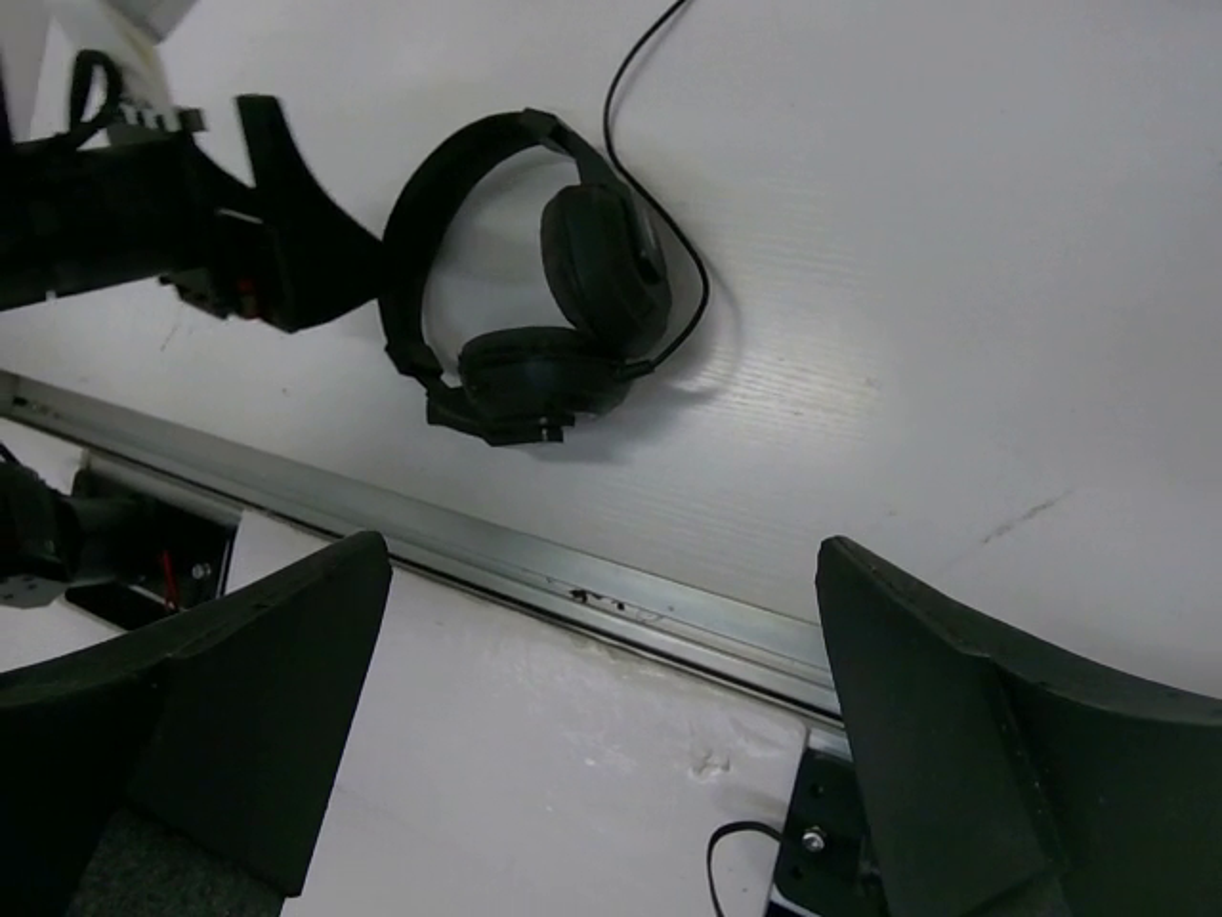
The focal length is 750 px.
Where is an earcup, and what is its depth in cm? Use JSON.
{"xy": [613, 291], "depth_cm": 34.4}
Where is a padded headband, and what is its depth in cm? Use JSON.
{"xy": [443, 182], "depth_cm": 44.1}
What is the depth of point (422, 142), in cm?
48.3
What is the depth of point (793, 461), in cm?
37.0
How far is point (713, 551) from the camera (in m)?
0.385
